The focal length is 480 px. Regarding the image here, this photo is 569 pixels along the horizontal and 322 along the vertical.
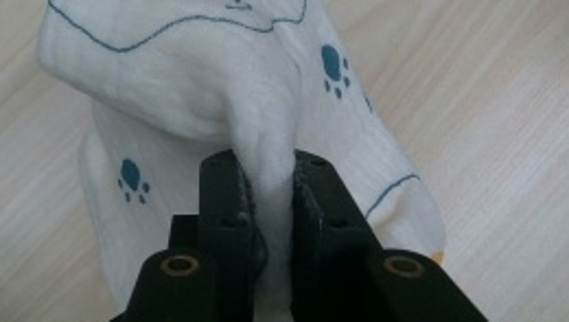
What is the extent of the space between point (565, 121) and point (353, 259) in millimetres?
210

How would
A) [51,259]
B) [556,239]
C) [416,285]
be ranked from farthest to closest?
[556,239], [51,259], [416,285]

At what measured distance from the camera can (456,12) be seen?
0.812 ft

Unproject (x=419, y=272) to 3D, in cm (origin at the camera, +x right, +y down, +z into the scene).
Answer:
(2.0, 1.7, 7.4)

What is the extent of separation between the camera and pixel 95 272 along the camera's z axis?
221mm

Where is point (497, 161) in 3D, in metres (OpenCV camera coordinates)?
(0.101, 0.000, 0.242)

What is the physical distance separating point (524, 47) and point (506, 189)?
7.0 cm

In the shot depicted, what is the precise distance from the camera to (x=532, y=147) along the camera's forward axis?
0.244 m

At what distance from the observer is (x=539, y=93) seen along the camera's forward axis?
0.246 meters

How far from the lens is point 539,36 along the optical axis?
249 millimetres

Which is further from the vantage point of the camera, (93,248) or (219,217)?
(93,248)

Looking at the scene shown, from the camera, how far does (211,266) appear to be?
0.227 ft

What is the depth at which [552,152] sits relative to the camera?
244 millimetres

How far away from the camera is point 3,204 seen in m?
0.220

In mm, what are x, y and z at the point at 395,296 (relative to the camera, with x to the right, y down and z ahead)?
(15, 18, 67)

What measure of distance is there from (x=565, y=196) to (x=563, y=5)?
93 millimetres

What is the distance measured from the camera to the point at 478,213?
9.39 inches

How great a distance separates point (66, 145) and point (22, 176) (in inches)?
1.06

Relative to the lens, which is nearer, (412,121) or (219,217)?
(219,217)

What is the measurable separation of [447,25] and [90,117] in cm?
18.3

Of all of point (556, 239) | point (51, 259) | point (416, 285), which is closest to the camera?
point (416, 285)

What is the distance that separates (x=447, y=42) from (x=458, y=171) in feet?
0.209

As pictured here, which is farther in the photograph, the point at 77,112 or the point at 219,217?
the point at 77,112
